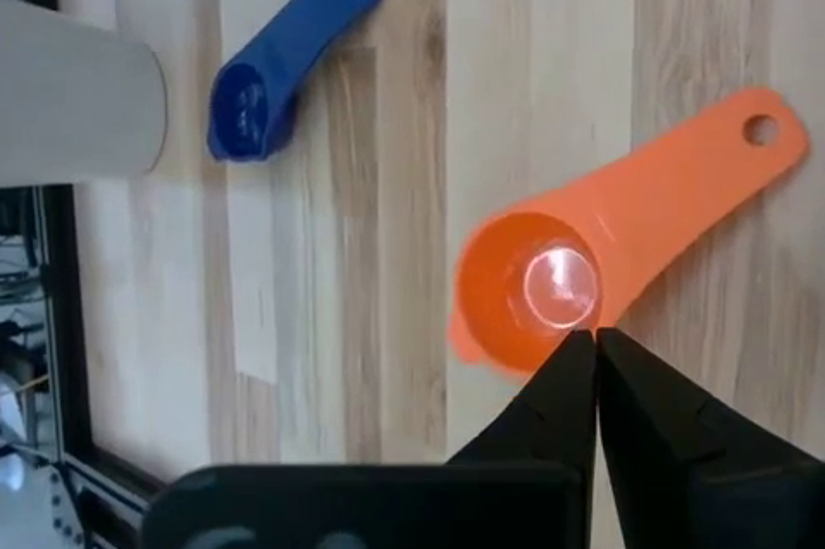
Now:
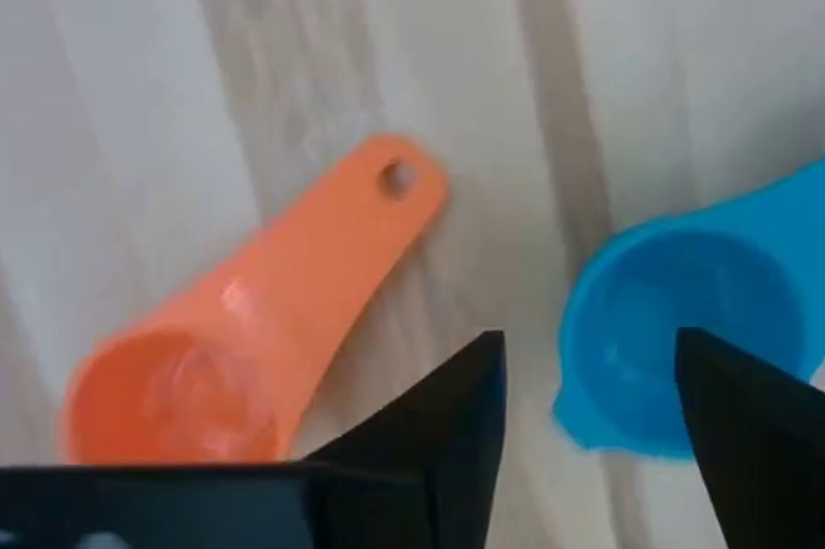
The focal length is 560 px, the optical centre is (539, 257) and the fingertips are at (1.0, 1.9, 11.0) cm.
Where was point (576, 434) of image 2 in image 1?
out of view
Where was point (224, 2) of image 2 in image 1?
out of view
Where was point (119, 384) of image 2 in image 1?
[499, 251]
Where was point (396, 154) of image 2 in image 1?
[766, 106]
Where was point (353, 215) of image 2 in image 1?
[713, 152]
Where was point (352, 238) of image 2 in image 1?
[706, 171]
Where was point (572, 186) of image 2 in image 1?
out of view
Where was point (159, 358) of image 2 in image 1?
[527, 238]
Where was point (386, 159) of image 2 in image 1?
[756, 109]
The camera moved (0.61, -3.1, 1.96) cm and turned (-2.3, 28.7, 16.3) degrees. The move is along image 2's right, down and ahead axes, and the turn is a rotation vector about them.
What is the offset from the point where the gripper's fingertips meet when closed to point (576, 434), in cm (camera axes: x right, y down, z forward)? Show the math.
Match in image 1: out of view, so can't triangulate
Depth by eye ~ 15.6 cm
Right of the camera = (x - centre x) * depth / focal length = (576 - 539) * 15.6 / 560 = 1.0 cm
Down from the camera = (y - centre y) * depth / focal length = (434 - 257) * 15.6 / 560 = 4.9 cm
From the fingertips = (right, down, depth) - fingertips = (1.0, 4.9, 15.6) - (1.0, 1.9, 11.0) = (0.0, 3.0, 4.6) cm
Is that point where the fingertips would close? no
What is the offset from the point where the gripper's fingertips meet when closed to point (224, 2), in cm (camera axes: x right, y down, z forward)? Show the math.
Match in image 1: out of view, so can't triangulate
Depth by eye ~ 16.8 cm
Right of the camera ~ -9.6 cm
Down from the camera ~ -7.7 cm
From the fingertips = (right, down, depth) - fingertips = (-9.6, -7.7, 16.8) - (1.0, 1.9, 11.0) = (-10.6, -9.6, 5.8) cm
Is that point where the fingertips would close? no
